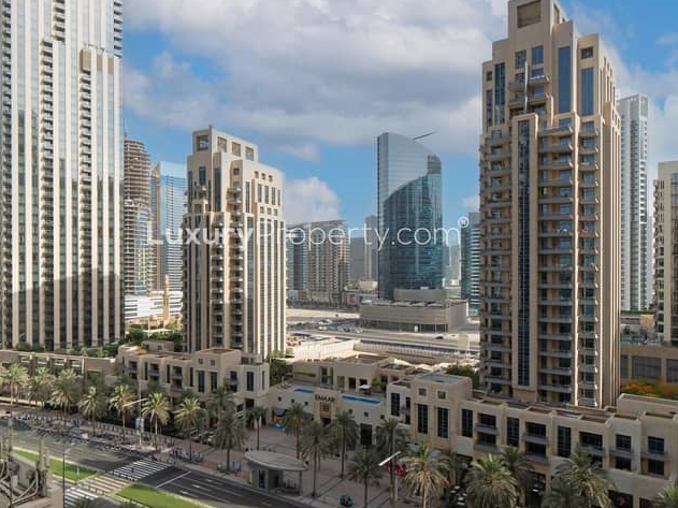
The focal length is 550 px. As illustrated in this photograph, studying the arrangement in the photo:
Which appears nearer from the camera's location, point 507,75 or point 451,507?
point 451,507

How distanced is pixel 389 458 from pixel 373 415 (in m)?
16.8

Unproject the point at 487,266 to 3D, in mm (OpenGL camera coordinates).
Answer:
(19133, -1580, -73438)

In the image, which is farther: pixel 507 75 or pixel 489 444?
pixel 507 75

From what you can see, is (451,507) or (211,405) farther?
(211,405)

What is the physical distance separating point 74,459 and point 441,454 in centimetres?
4403

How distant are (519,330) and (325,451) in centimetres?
2861

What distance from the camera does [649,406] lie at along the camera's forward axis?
58.1 m

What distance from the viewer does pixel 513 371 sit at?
231 ft

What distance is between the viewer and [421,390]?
63.8 m

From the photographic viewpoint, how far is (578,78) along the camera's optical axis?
70.0m

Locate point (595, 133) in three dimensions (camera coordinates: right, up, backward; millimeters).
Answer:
(30824, 14607, -68244)

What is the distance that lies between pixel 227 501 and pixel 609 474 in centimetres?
3645

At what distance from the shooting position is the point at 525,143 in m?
69.6

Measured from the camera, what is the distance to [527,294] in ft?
228

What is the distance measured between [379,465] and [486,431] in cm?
1324

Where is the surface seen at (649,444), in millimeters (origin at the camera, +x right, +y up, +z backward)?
(28289, -17322, -53148)

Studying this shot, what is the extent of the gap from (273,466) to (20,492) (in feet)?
132

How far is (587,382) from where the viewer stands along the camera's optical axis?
225 ft

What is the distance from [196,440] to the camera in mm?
76058

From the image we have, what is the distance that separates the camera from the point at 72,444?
7308cm
